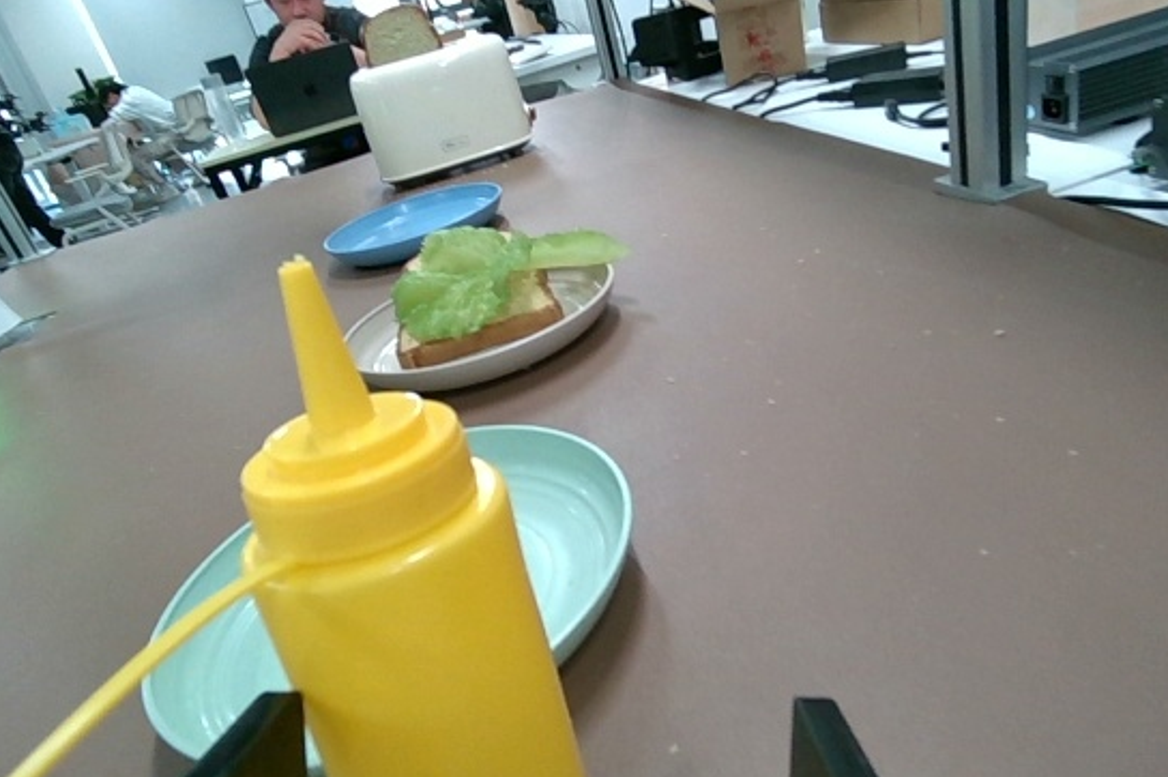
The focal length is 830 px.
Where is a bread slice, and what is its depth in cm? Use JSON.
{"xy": [531, 310], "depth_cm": 56.6}
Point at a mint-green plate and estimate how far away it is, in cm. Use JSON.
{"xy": [570, 494], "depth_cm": 37.2}
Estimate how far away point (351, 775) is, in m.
0.134
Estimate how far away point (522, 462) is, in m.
0.401
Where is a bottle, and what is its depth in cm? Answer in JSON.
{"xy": [402, 621], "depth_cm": 12.1}
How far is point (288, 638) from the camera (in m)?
0.125
